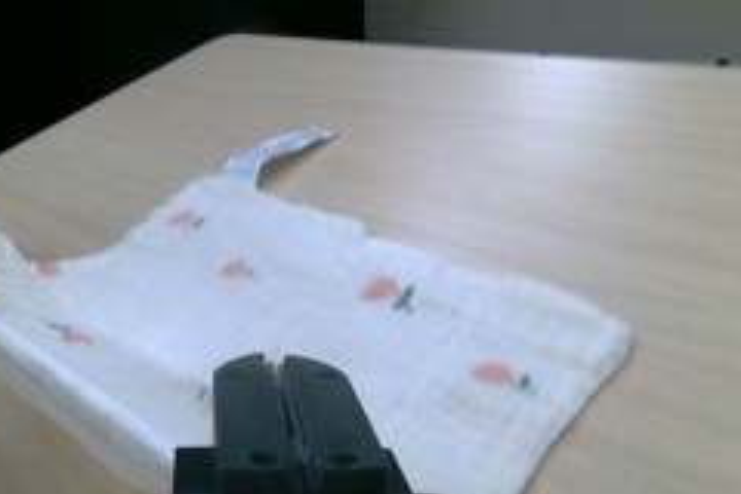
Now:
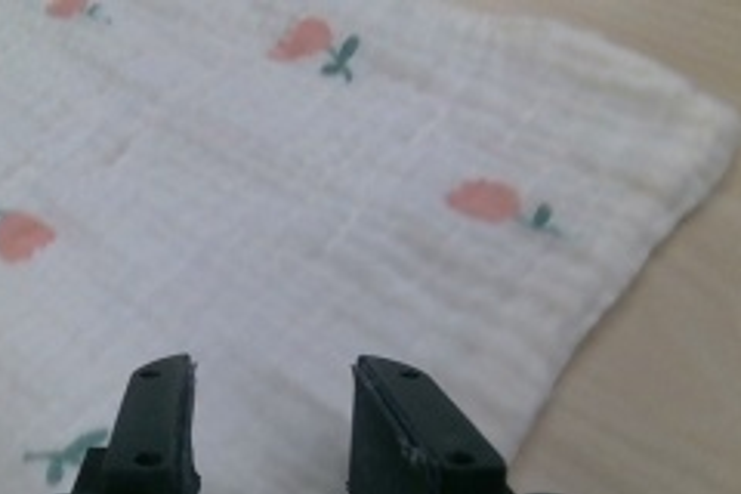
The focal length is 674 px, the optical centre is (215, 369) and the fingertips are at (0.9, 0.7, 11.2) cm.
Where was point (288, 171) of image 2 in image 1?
[379, 361]
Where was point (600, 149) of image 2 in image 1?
[556, 346]
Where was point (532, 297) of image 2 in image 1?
[521, 423]
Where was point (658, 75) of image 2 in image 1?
[584, 307]
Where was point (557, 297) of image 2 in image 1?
[535, 422]
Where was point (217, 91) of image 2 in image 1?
[332, 318]
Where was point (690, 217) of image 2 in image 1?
[608, 380]
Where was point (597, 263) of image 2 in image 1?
[557, 405]
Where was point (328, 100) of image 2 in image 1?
[399, 322]
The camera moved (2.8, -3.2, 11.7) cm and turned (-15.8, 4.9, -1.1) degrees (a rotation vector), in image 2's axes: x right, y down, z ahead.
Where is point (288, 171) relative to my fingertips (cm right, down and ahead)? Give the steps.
Match in image 1: (379, 361)
Lens distortion: small
Without the rotation = (379, 361) rotated by (15.8, -4.9, 1.1) degrees = (326, 174)
Parallax in x = 326 - 288 = 38 px
Pixels from centre = 326 - 215 = 111 px
Depth = (focal length × move right - pixels from centre × move ahead) / parallax = (674 × 2.8 - 111 × 11.7) / 38 = (1887.2 - 1298.7) / 38 = 588.5 / 38 = 15.5 cm
Right of the camera = (x - centre x) × depth / focal length = (288 - 215) × 15.5 / 674 = 1.7 cm
Down from the camera = (y - centre y) × depth / focal length = (171 - 369) × 15.5 / 674 = -4.6 cm
Offset = (right, down, depth) - fingertips = (1.7, -4.6, 15.5) - (0.9, 0.7, 11.2) = (0.8, -5.3, 4.3) cm
Between the fingers? no
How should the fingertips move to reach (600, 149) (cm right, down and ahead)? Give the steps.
Match in image 1: (556, 346)
Lens distortion: small
Without the rotation = (556, 346) rotated by (15.8, -4.9, 1.1) degrees = (502, 164)
Parallax in x = 502 - 600 = -98 px
Pixels from centre = 502 - 215 = 287 px
Depth = (focal length × move right - pixels from centre × move ahead) / parallax = (674 × 2.8 - 287 × 11.7) / (-98) = (1887.2 - 3357.9) / (-98) = -1470.7 / (-98) = 15.0 cm
Right of the camera = (x - centre x) × depth / focal length = (600 - 215) × 15.0 / 674 = 8.6 cm
Down from the camera = (y - centre y) × depth / focal length = (149 - 369) × 15.0 / 674 = -4.9 cm
Offset = (right, down, depth) - fingertips = (8.6, -4.9, 15.0) - (0.9, 0.7, 11.2) = (7.7, -5.6, 3.8) cm
Between the fingers? no
